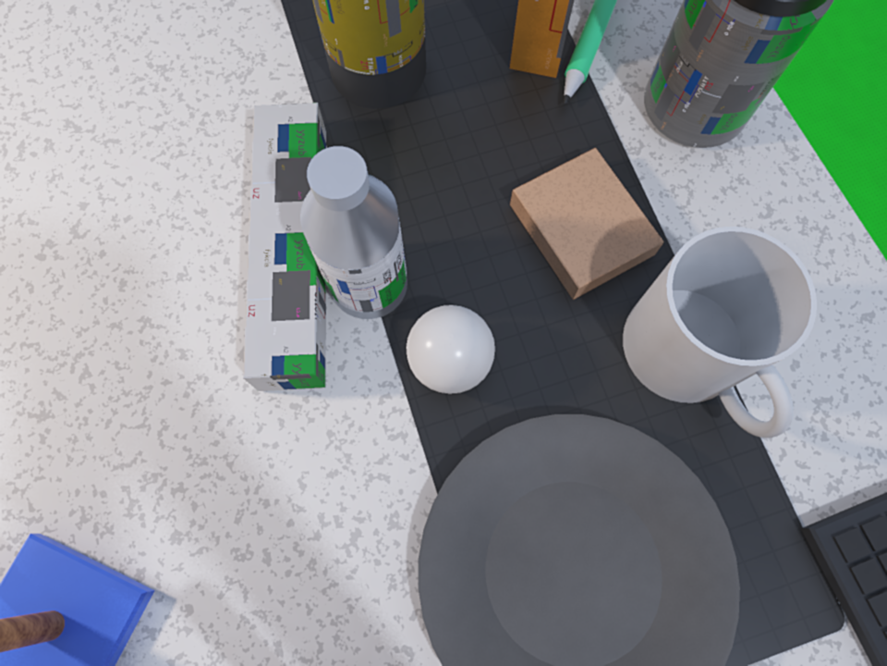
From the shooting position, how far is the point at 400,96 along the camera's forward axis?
0.518m

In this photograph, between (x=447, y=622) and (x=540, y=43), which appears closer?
(x=447, y=622)

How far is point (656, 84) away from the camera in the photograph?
0.491 meters

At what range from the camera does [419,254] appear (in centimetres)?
48.7

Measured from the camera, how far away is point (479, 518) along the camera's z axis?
0.423 meters

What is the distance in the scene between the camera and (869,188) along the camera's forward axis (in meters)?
1.425

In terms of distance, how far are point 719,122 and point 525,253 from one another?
16.4 cm

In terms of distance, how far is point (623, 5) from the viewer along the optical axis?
0.556 meters

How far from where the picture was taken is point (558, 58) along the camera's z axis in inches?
20.13

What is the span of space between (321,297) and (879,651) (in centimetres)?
40.3

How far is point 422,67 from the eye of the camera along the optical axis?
1.694ft

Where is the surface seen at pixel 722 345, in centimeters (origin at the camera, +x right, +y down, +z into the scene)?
(19.1, 0.9, 46.1)

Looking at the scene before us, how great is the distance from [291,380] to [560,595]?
21.4cm

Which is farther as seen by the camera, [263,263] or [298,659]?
[263,263]

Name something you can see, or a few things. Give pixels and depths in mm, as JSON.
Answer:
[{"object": "bottle", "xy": [354, 234], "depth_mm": 362}, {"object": "box", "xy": [585, 223], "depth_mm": 469}]

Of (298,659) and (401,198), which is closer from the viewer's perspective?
(298,659)

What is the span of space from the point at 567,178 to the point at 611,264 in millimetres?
71

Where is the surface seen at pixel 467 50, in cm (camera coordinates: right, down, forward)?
(1.9, -22.6, 54.1)
